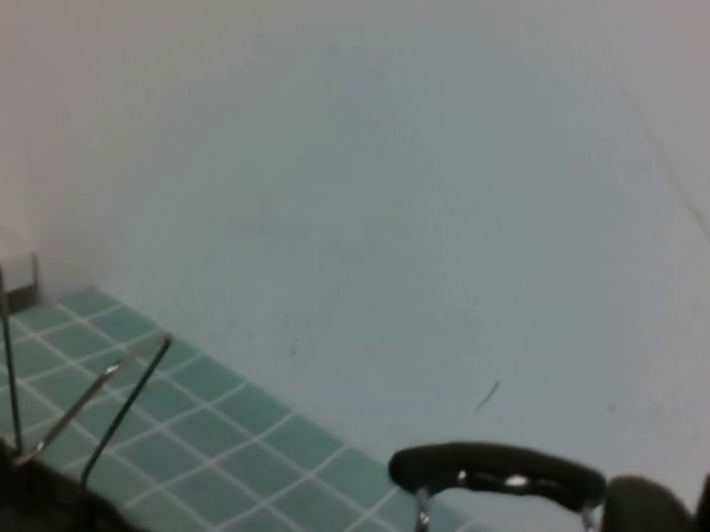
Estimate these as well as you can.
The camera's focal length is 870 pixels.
Point (62, 370): less than 100 cm from camera? Write 1 for yes and 0 for no.
1
What depth does the camera see point (443, 25) at? Use centimetres. Roughly is fine. Leave out the unit.
44
Need to know the nearer one: point (237, 518) or point (93, 122).
point (237, 518)
Check whether the distance from the camera to point (243, 13) exceeds 40 cm. Write 1 for yes and 0 for no.
1
